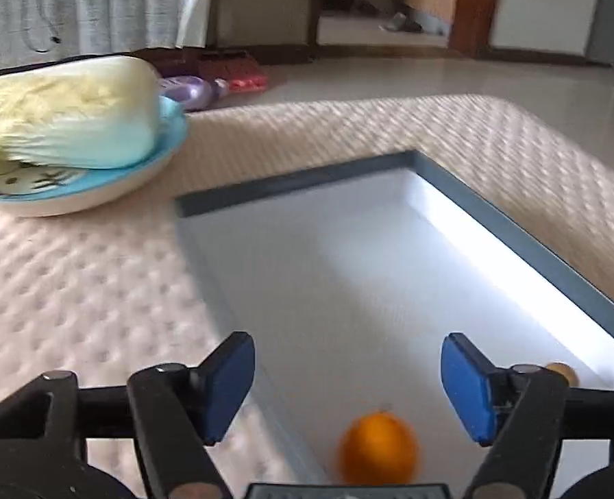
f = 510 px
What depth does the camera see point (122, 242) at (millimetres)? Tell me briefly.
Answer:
In camera coordinates, point (122, 242) has a depth of 314 mm.
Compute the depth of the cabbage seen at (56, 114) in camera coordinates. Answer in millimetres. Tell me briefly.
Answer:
The camera is separated from the cabbage seen at (56, 114) by 326 mm.
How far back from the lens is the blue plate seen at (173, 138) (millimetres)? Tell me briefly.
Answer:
Measured from the camera, the blue plate seen at (173, 138) is 370 mm away.
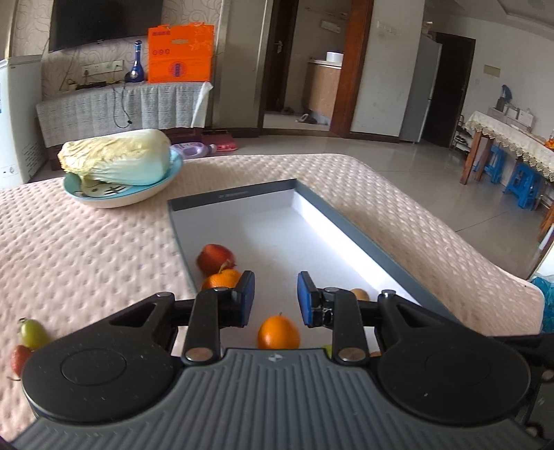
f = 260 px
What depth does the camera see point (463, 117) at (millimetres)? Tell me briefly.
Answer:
In camera coordinates, point (463, 117) has a depth of 3081 mm.
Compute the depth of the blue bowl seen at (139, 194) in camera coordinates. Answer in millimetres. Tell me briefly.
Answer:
The camera is separated from the blue bowl seen at (139, 194) by 298 mm.
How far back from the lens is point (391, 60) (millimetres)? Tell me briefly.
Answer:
Measured from the camera, point (391, 60) is 2182 mm away.
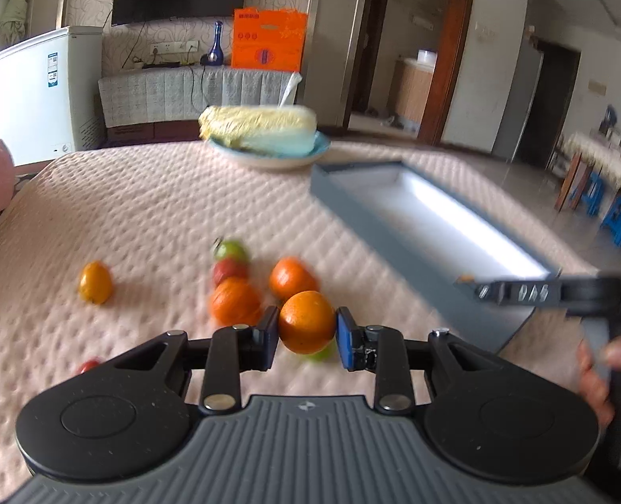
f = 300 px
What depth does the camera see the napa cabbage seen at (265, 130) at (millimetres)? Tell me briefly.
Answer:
In camera coordinates, the napa cabbage seen at (265, 130) has a depth of 432 mm.
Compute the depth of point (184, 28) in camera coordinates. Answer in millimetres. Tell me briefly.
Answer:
The camera is separated from point (184, 28) by 1435 mm.
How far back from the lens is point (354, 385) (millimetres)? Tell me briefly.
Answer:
Measured from the camera, point (354, 385) is 188 mm away.
